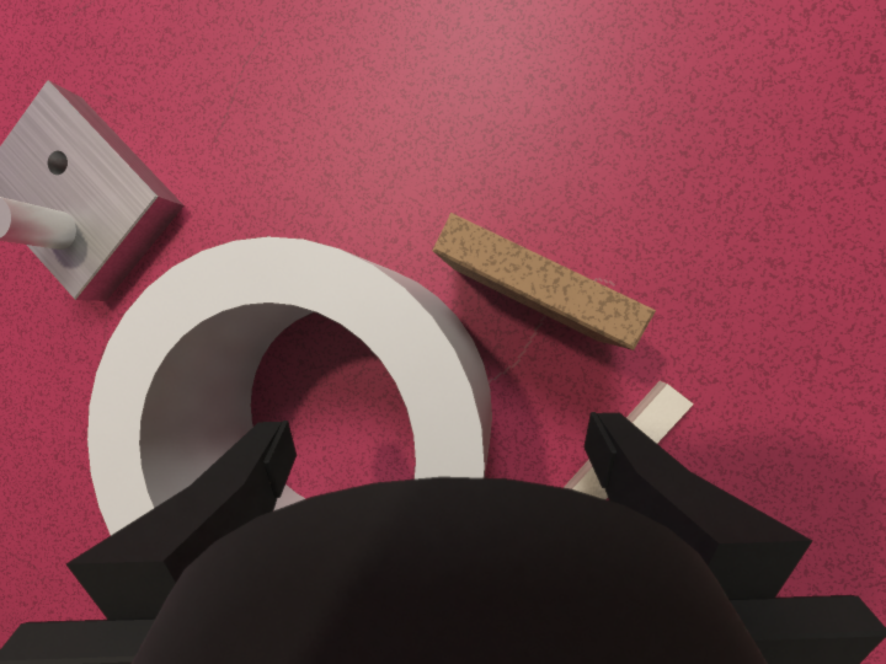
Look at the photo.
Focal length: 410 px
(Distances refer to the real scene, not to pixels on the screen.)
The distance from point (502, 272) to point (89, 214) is 6 inches.
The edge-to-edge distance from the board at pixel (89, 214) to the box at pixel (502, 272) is 4 inches.
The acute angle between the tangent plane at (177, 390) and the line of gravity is 0°.
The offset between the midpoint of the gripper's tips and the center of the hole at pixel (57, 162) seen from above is 7 inches.
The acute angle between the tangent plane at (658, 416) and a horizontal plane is 0°.
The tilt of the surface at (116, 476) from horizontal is 0°.
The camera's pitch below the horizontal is 81°.
